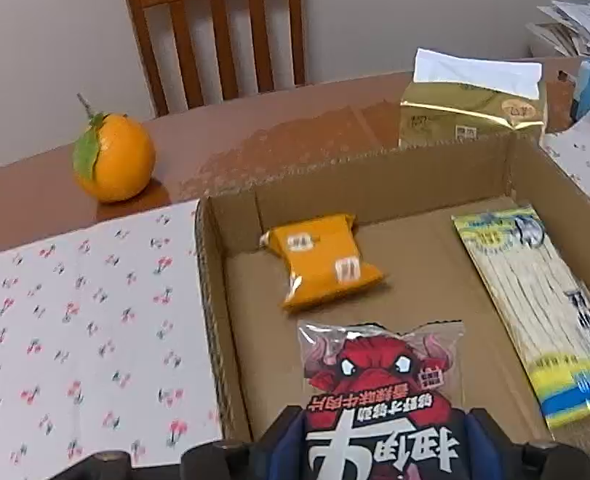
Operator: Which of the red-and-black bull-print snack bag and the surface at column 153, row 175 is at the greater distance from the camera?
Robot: I think the surface at column 153, row 175.
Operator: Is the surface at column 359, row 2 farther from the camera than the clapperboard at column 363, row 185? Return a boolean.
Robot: I can't see the clapperboard here.
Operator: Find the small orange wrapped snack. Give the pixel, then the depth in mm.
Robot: column 325, row 264, 349 millimetres
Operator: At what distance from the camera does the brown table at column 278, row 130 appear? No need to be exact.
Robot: That's 563 millimetres.
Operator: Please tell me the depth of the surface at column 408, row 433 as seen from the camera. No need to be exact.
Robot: Estimated at 125 millimetres.
